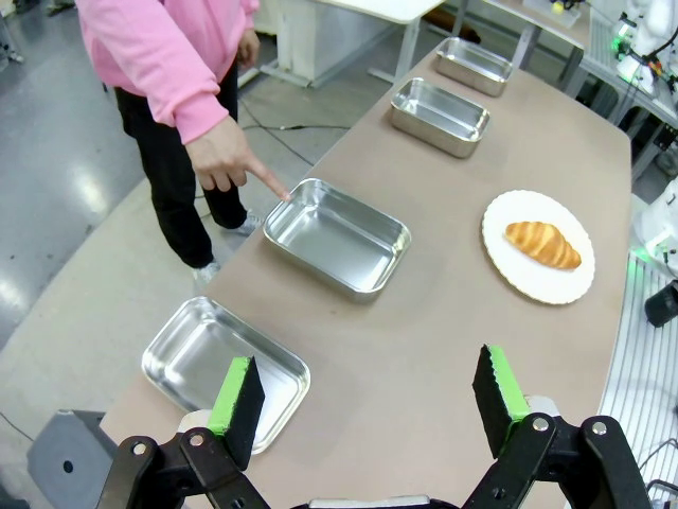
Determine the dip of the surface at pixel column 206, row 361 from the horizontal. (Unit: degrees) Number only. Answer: 1
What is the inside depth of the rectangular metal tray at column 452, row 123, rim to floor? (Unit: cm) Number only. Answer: 4.7
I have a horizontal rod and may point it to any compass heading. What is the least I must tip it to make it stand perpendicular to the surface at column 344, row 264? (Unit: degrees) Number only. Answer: 89
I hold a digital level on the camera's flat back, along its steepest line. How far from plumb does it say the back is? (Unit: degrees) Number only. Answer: 59
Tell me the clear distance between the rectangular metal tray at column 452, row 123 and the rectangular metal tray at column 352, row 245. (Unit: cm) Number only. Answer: 22.4
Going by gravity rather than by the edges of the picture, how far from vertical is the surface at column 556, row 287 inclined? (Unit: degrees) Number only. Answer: 83
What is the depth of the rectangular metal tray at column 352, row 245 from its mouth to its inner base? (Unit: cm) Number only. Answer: 5.0
